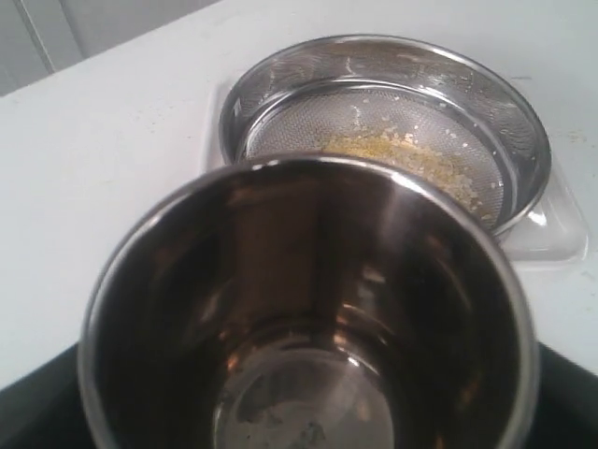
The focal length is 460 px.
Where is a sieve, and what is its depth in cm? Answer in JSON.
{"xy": [320, 91], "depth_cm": 39.5}
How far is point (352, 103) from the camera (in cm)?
39.0
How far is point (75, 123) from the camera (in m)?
0.389
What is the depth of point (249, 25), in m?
0.483
